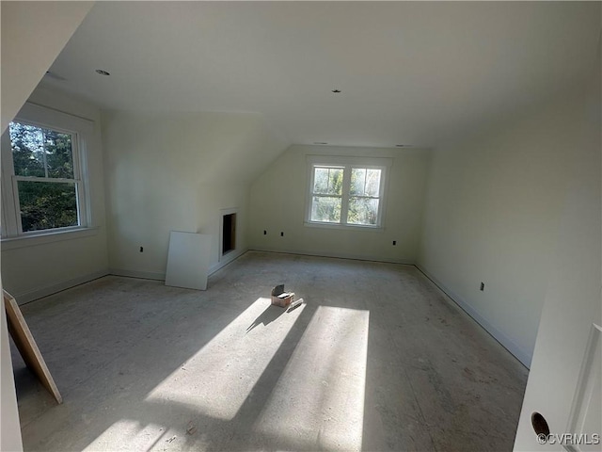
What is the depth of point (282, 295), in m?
3.107
